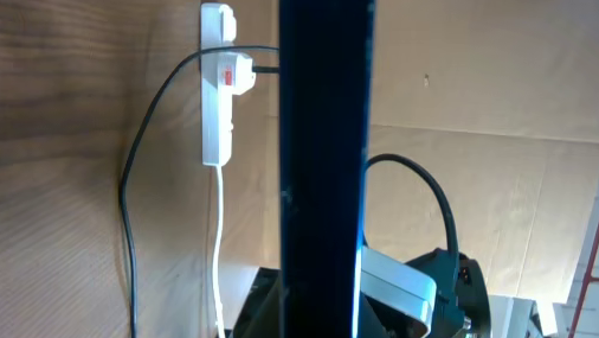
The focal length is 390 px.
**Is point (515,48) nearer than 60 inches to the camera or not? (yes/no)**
Yes.

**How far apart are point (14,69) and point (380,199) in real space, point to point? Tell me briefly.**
The distance from point (14,69) to point (380,199) is 31.2 inches.

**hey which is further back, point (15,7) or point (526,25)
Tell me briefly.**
Of point (15,7) and point (526,25), the camera is farther from point (526,25).

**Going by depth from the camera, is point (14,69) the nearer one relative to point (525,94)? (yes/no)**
Yes.

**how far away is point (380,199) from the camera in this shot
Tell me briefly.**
In camera coordinates, point (380,199) has a depth of 36.0 inches.

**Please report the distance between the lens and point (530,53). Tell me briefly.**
The camera is separated from point (530,53) by 30.5 inches.

